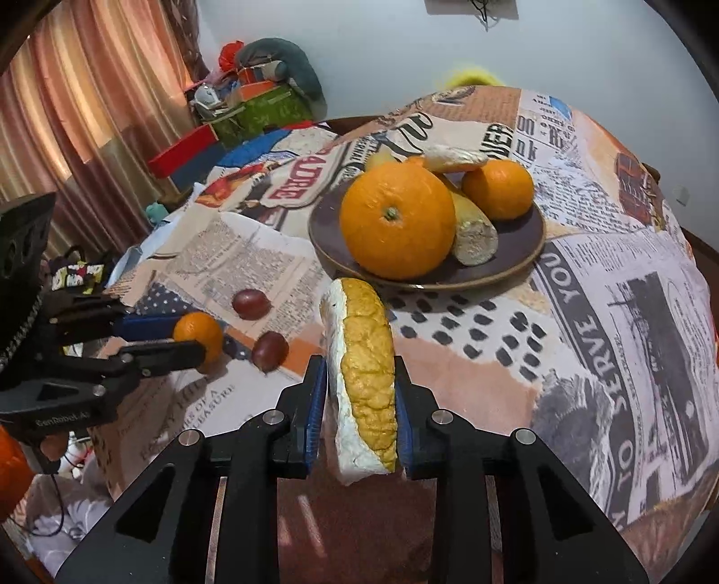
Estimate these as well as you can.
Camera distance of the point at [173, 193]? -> Roughly 87.5 centimeters.
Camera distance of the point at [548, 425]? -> Roughly 10.0 centimeters.
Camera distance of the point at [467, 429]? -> Roughly 6.9 centimeters.
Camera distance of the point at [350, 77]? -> Roughly 116.2 centimeters.
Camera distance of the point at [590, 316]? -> Roughly 12.6 centimeters.
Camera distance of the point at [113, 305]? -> Roughly 14.0 centimeters.
